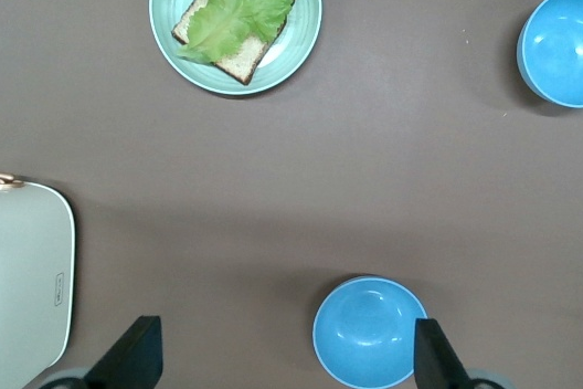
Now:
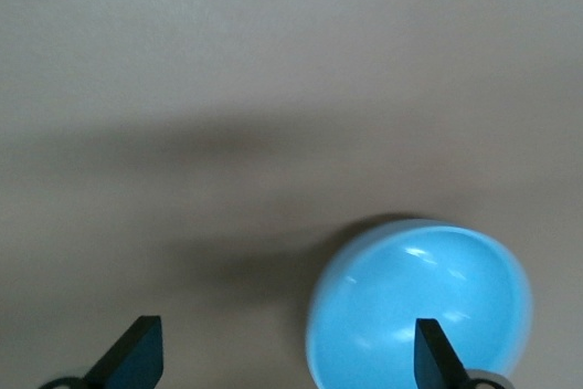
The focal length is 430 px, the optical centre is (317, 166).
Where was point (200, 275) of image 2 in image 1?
[274, 271]
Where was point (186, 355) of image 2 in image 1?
[254, 310]
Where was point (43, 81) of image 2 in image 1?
[241, 166]
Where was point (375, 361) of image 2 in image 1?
[347, 349]
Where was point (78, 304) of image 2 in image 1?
[218, 266]
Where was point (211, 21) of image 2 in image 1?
[315, 159]
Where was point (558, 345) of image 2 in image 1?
hidden
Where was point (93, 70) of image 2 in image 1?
[261, 167]
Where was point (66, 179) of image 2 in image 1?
[235, 208]
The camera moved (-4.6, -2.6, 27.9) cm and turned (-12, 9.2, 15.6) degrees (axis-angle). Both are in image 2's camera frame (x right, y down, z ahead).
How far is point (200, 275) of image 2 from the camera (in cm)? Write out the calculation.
Same point in image 1: (274, 271)
Lens distortion: small
Without the rotation = (274, 271) rotated by (12, -9.2, -15.6) degrees = (224, 198)
Shift in y = 198 - 275 = -77 px
Pixels from centre = 198 - 166 = 32 px
Depth = (focal length * move down - pixels from centre * move ahead) / shift = (430 * (-2.6) - 32 * 27.9) / (-77) = (-1118 - 892.8) / (-77) = -2010.8 / (-77) = 26.1 cm
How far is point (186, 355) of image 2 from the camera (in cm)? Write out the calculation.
Same point in image 1: (254, 310)
Lens distortion: small
Without the rotation = (254, 310) rotated by (12, -9.2, -15.6) degrees = (216, 239)
Shift in y = 239 - 355 = -116 px
Pixels from centre = 239 - 166 = 73 px
Depth = (focal length * move down - pixels from centre * move ahead) / shift = (430 * (-2.6) - 73 * 27.9) / (-116) = (-1118 - 2036.7) / (-116) = -3154.7 / (-116) = 27.2 cm
